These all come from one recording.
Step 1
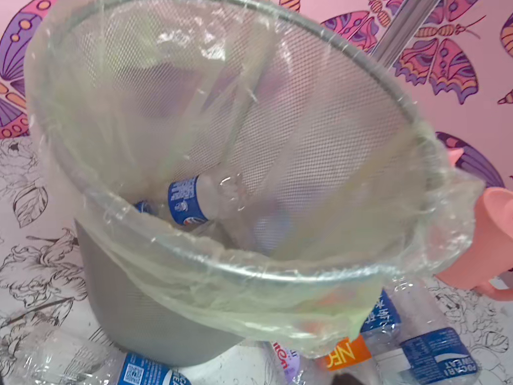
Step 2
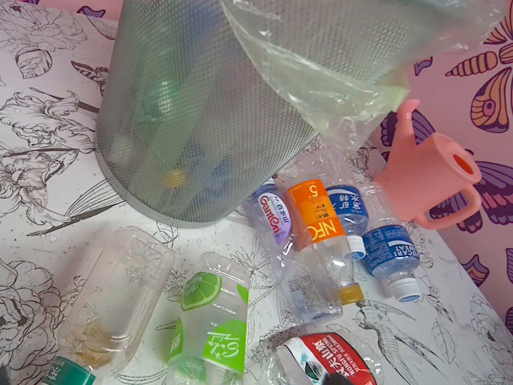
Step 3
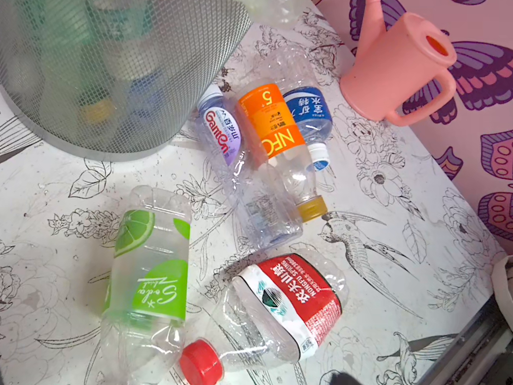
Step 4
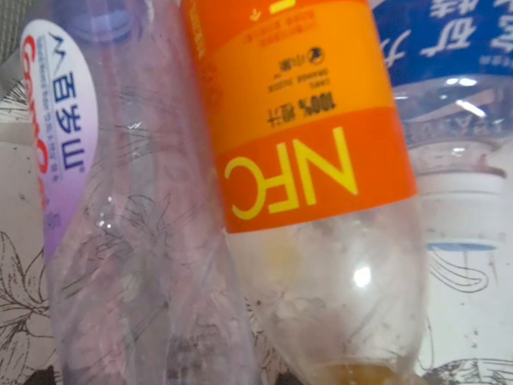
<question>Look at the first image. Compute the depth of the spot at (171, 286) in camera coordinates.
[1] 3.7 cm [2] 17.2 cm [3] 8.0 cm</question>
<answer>[2] 17.2 cm</answer>
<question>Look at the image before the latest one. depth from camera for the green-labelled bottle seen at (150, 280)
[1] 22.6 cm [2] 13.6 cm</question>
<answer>[1] 22.6 cm</answer>
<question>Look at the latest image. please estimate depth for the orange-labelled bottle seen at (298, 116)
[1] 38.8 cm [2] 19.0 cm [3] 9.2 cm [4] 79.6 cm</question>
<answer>[3] 9.2 cm</answer>
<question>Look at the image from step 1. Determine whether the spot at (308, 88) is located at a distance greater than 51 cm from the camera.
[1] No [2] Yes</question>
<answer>[1] No</answer>
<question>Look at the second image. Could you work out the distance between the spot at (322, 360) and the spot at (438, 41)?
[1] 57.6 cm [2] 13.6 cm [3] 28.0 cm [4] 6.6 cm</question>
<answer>[3] 28.0 cm</answer>
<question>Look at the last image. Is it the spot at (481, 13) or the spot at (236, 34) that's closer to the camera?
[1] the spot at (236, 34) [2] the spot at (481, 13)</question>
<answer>[1] the spot at (236, 34)</answer>
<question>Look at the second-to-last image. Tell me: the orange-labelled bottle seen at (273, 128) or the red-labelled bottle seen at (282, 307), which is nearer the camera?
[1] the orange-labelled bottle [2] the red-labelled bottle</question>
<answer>[2] the red-labelled bottle</answer>
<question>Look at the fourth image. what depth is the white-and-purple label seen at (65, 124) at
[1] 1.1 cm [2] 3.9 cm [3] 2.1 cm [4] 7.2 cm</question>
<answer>[4] 7.2 cm</answer>
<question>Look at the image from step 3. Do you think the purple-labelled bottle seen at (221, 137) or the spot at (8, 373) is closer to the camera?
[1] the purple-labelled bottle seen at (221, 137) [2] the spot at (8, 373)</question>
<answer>[2] the spot at (8, 373)</answer>
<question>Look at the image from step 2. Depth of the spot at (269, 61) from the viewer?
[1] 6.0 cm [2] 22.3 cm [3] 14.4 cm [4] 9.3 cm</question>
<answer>[2] 22.3 cm</answer>
